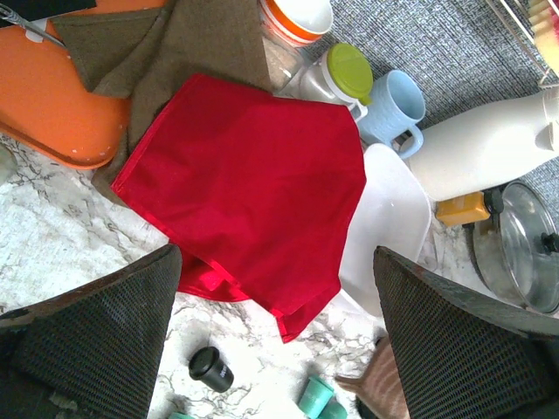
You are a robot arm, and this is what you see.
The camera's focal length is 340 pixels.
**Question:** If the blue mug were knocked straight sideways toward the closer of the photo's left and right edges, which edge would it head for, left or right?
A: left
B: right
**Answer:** B

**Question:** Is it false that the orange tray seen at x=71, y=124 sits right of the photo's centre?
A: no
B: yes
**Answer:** B

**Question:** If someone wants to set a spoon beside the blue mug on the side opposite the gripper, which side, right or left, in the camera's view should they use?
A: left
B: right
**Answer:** B

